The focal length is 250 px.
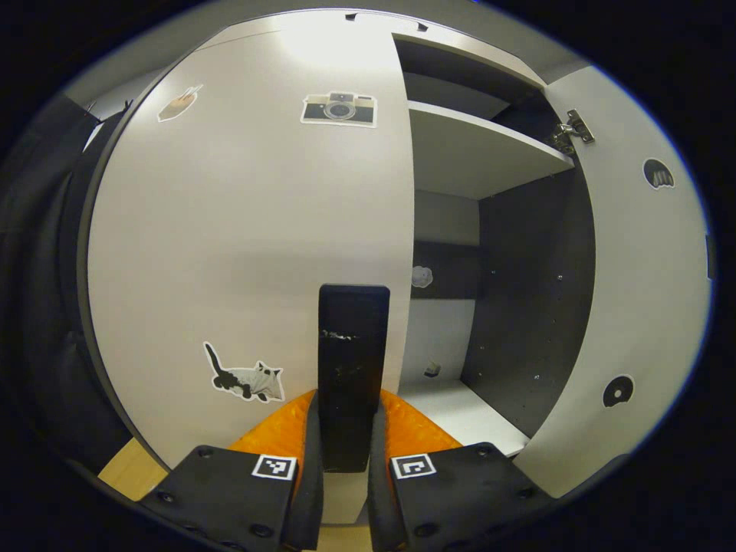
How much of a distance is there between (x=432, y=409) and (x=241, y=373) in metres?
0.352

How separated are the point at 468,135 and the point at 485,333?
0.372 m

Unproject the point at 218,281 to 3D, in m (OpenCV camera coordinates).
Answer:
(-0.087, 0.004, 0.124)

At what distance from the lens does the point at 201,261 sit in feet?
0.397

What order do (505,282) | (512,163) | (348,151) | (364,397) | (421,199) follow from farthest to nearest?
(421,199)
(505,282)
(512,163)
(348,151)
(364,397)

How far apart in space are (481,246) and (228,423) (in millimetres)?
486

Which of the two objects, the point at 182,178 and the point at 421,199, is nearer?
the point at 182,178

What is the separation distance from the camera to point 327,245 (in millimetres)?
133

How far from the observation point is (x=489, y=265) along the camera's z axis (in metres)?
0.419

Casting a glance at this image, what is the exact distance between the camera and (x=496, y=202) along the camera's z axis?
39.0 centimetres

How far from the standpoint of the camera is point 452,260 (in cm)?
43.4

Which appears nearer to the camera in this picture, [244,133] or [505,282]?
[244,133]

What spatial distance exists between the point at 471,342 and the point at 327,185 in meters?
0.448

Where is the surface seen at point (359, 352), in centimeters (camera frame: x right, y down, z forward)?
(-0.3, 3.9, 10.6)

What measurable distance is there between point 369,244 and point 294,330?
71 millimetres

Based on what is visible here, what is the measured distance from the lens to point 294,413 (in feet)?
0.349

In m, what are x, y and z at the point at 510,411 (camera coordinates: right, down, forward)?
(0.240, 0.242, 0.288)

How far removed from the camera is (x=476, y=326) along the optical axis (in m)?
0.443

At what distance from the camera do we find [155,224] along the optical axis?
0.369 ft

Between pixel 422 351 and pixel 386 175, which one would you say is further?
pixel 422 351

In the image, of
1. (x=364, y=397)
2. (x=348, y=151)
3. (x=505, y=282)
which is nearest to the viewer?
(x=364, y=397)

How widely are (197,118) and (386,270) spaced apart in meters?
0.189

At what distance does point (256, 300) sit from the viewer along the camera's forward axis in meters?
0.128
